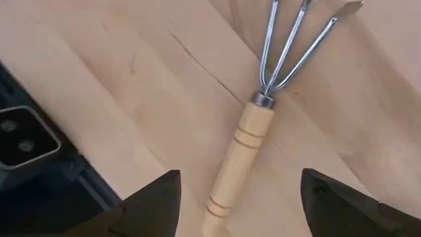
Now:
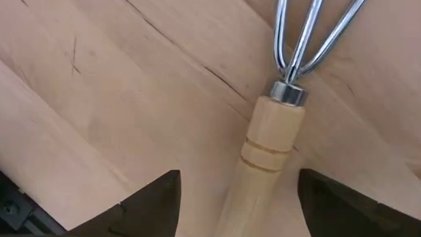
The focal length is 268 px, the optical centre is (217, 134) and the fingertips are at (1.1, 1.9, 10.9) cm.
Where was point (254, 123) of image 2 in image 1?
[244, 117]
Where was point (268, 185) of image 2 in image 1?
[251, 156]
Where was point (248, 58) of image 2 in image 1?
[243, 77]
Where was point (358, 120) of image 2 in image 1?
[308, 121]
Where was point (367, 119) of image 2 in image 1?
[313, 121]
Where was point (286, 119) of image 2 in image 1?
[263, 116]
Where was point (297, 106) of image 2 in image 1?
[270, 109]
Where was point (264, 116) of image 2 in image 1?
[250, 113]
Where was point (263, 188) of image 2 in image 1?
[247, 158]
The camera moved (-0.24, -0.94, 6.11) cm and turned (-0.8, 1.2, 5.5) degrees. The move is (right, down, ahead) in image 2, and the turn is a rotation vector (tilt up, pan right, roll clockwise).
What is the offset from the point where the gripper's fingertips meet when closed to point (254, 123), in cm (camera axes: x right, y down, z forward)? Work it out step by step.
In image 1: (244, 117)
Lens distortion: small
Without the rotation = (244, 117) rotated by (0.8, -1.2, -5.5) degrees = (236, 111)
Disparity in x = 236 - 254 = -18 px
Pixels from centre = 236 - 217 = 19 px
Depth = (focal length · move right - pixels from centre · move ahead) / disparity = (268 · (-0.24) - 19 · 6.11) / (-18) = (-64.32 - 116.09) / (-18) = -180.41 / (-18) = 10.0 cm
Right of the camera = (x - centre x) · depth / focal length = (254 - 217) · 10.0 / 268 = 1.4 cm
Down from the camera = (y - centre y) · depth / focal length = (123 - 134) · 10.0 / 268 = -0.4 cm
From the fingertips = (right, down, depth) - fingertips = (1.4, -0.4, 10.0) - (1.1, 1.9, 10.9) = (0.3, -2.3, -0.9) cm
Would closing now pinch that exact spot? no
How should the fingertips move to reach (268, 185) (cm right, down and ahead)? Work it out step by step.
In image 1: (251, 156)
Lens distortion: small
Without the rotation = (251, 156) rotated by (0.8, -1.2, -5.5) degrees = (247, 149)
Disparity in y = 149 - 185 = -36 px
Pixels from centre = 149 - 134 = 15 px
Depth = (focal length · move down - pixels from centre · move ahead) / disparity = (268 · (-0.94) - 15 · 6.11) / (-36) = (-251.92 - 91.65) / (-36) = -343.57 / (-36) = 9.5 cm
Right of the camera = (x - centre x) · depth / focal length = (268 - 217) · 9.5 / 268 = 1.8 cm
Down from the camera = (y - centre y) · depth / focal length = (185 - 134) · 9.5 / 268 = 1.8 cm
From the fingertips = (right, down, depth) - fingertips = (1.8, 1.8, 9.5) - (1.1, 1.9, 10.9) = (0.7, -0.1, -1.4) cm
Would closing now pinch that exact spot? yes
